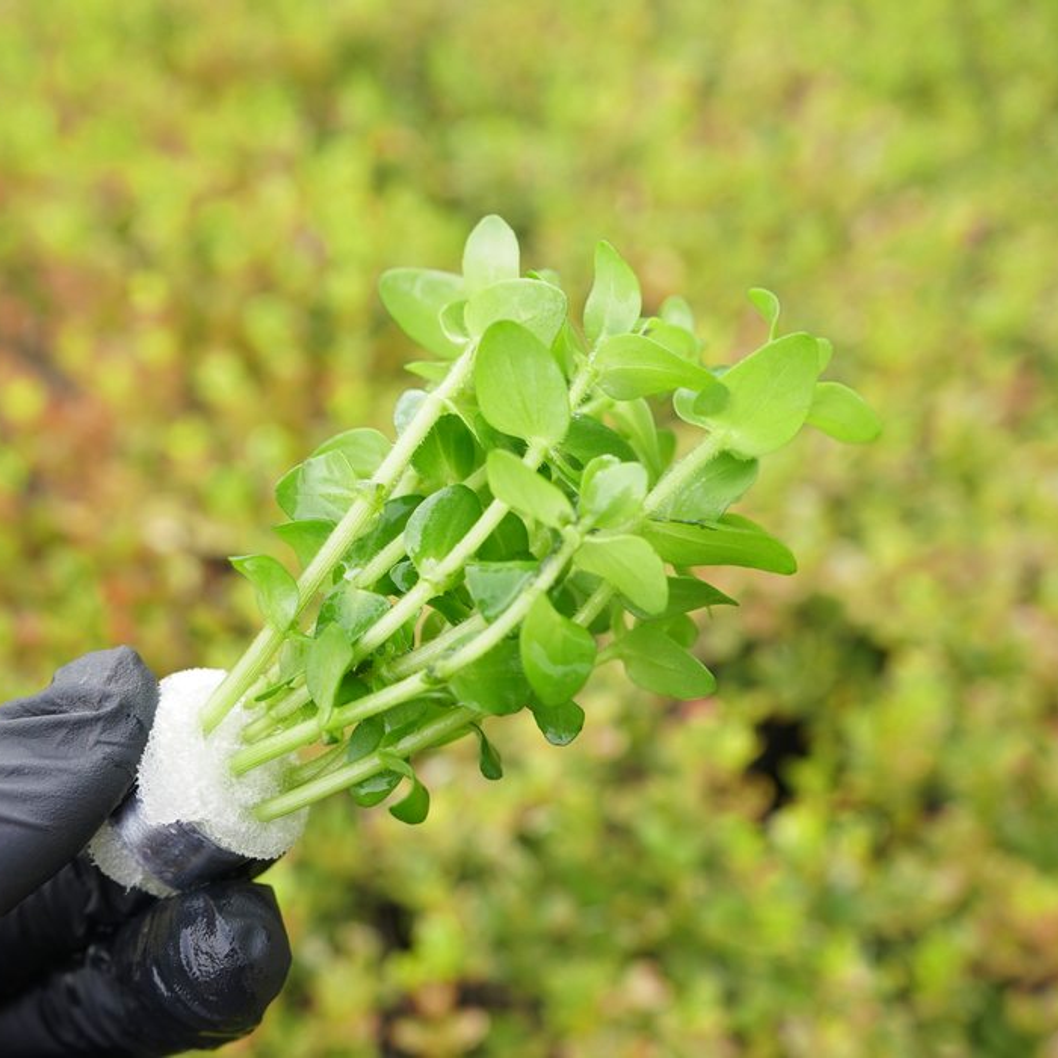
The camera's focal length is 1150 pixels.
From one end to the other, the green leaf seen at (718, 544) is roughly 20 mm.
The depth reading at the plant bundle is 152 mm.
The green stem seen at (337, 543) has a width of 3 mm.
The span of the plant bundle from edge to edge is 66 mm.
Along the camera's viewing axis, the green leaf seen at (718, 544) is 146 mm out.
